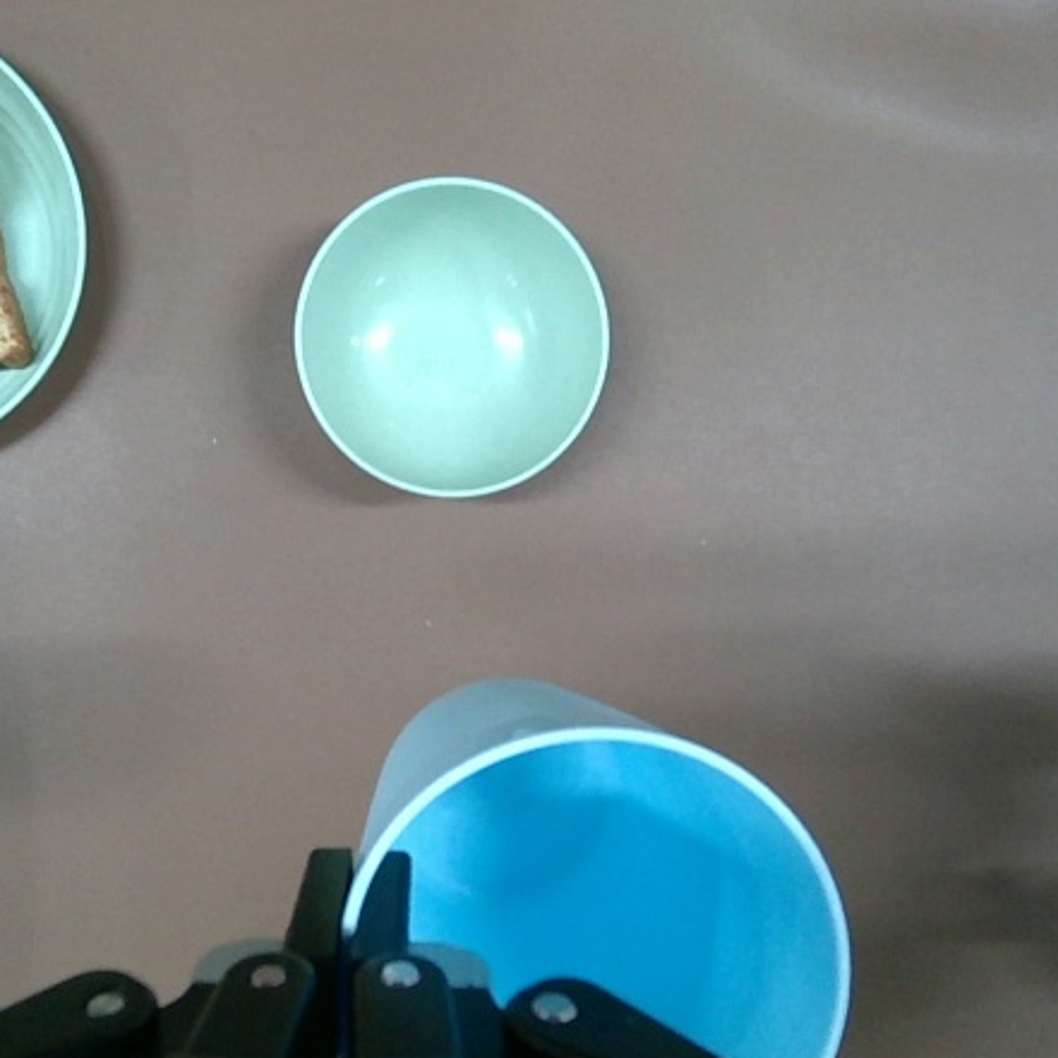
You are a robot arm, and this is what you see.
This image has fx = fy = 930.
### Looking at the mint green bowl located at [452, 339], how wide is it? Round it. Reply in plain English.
Probably around 5 inches.

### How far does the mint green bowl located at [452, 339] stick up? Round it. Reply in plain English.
It stands 2 inches high.

